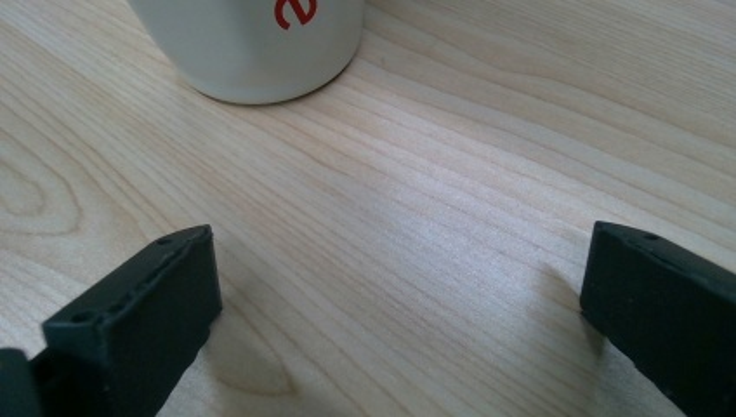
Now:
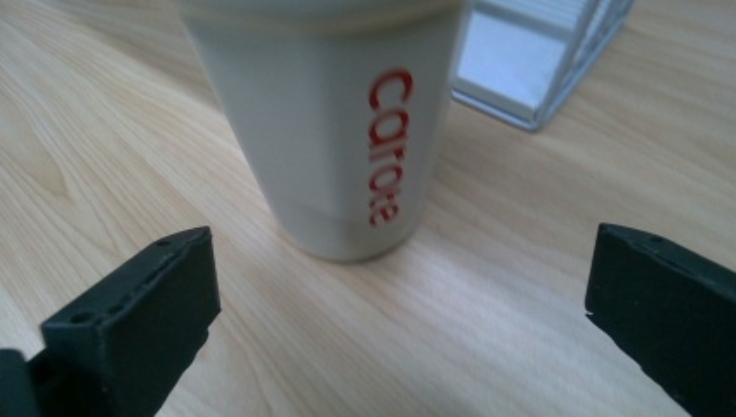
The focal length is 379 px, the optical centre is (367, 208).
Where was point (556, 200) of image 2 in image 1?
[527, 23]
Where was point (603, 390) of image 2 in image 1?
[588, 219]
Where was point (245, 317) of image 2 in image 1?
[134, 179]
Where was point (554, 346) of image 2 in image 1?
[530, 178]
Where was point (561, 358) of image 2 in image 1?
[538, 190]
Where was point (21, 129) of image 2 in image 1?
out of view
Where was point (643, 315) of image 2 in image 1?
on the gripper
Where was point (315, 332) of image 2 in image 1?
[227, 188]
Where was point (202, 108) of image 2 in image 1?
out of view
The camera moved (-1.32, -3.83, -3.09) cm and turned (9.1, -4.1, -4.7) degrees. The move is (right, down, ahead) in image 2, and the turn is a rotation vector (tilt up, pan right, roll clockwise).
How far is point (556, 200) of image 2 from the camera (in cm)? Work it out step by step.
Same point in image 1: (527, 23)
Lens distortion: small
Corrected for the turn = (527, 23) rotated by (-9.1, 4.1, 4.7) degrees = (561, 102)
Parallax in y = 102 − 200 = -98 px
Pixels from centre = 102 − 208 = -106 px
Depth = (focal length × move down − pixels from centre × move ahead) ÷ parallax = (379 × (-3.83) − (-106) × (-3.09)) ÷ (-98) = (-1451.57 − 327.54) ÷ (-98) = -1779.11 ÷ (-98) = 18.2 cm
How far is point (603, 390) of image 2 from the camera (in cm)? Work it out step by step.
Same point in image 1: (588, 219)
Lens distortion: small
Corrected for the turn = (588, 219) rotated by (-9.1, 4.1, 4.7) degrees = (627, 303)
Parallax in y = 303 − 390 = -87 px
Pixels from centre = 303 − 208 = 95 px
Depth = (focal length × move down − pixels from centre × move ahead) ÷ parallax = (379 × (-3.83) − 95 × (-3.09)) ÷ (-87) = (-1451.57 − (-293.55)) ÷ (-87) = -1158.02 ÷ (-87) = 13.3 cm
